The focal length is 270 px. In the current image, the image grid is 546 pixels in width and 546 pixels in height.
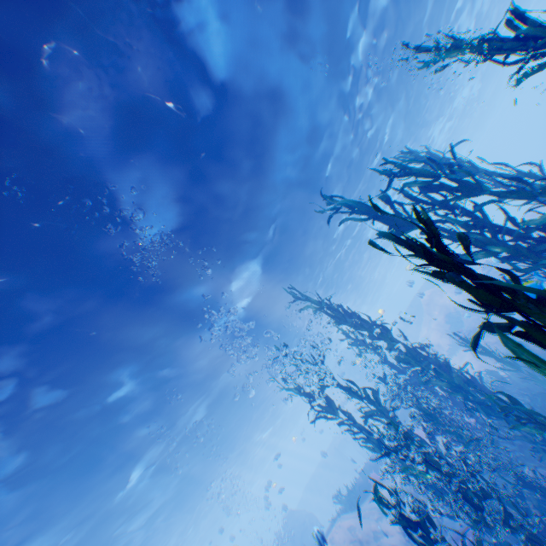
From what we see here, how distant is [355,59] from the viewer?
471 inches

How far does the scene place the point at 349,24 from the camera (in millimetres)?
10609

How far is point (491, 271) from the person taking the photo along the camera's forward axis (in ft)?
67.3

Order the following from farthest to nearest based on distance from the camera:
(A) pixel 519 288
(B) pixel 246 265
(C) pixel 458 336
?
(B) pixel 246 265 → (C) pixel 458 336 → (A) pixel 519 288

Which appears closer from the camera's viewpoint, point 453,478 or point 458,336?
point 453,478

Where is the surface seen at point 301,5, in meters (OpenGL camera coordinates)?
(0.89, 8.37, -8.55)

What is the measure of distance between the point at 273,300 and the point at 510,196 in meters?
13.6

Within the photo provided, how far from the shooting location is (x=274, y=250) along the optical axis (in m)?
14.5

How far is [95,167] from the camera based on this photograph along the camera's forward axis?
6371 mm

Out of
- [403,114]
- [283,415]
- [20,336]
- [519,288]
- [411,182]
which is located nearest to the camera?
[519,288]

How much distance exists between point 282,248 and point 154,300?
7.55m

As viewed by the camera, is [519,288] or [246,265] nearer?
[519,288]

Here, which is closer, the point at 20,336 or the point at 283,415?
the point at 20,336

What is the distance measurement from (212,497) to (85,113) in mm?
36578

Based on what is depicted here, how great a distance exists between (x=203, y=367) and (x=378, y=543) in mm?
10777

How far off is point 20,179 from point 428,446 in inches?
432

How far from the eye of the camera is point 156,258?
8.91 m

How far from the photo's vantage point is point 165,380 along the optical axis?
1255 cm

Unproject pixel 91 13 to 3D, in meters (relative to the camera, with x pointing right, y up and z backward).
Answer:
(-3.40, 4.87, -5.12)

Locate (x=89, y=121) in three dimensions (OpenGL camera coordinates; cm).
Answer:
(-395, 325, -586)

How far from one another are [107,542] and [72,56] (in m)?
23.1

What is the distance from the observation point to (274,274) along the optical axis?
15781mm

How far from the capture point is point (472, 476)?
186 inches
